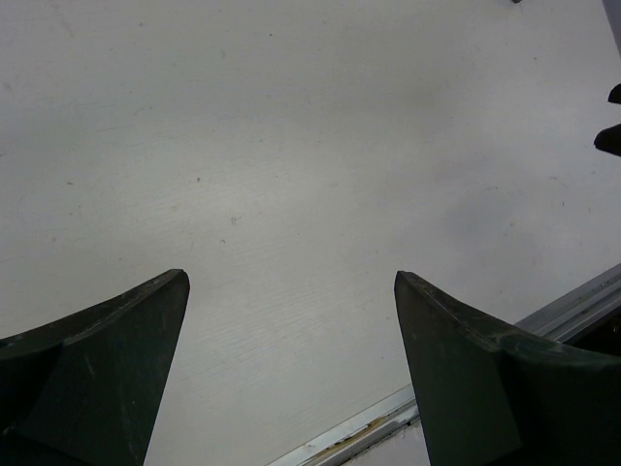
Input: How much distance separates the camera from the spot at (240, 262)? Reply in plain English.
Output: Approximately 324 millimeters.
Input: How much distance separates the camera from the spot at (425, 302)? Reply in plain English.
Output: Approximately 114 millimeters.
Input: How much distance separates the camera from the spot at (401, 410)? Reply in plain English.
Output: Approximately 367 millimeters.
Input: How much distance separates the camera from the spot at (27, 419)? Reply in plain English.
Output: Approximately 66 millimeters.
Input: How much distance separates the camera from the spot at (200, 76)? Reply in plain English.
Output: Approximately 329 millimeters.
Input: How much distance separates the camera from the spot at (294, 319)? Reply in plain English.
Output: Approximately 336 millimeters.
Input: From the spot at (425, 302), how far is the spot at (294, 319)? Reply in plain English.
Output: Roughly 233 millimeters in a straight line.
